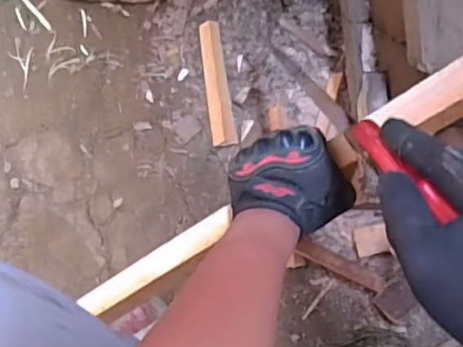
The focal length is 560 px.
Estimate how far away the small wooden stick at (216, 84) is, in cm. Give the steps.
Endpoints: (205, 22), (226, 147)
Real span ~ 18.0 cm
Apparent span = sqrt((226 - 205)**2 + (147 - 22)**2) = 127 px
Depth = focal length * real span / apparent span = 560 * 18.0 / 127 = 79.4 cm
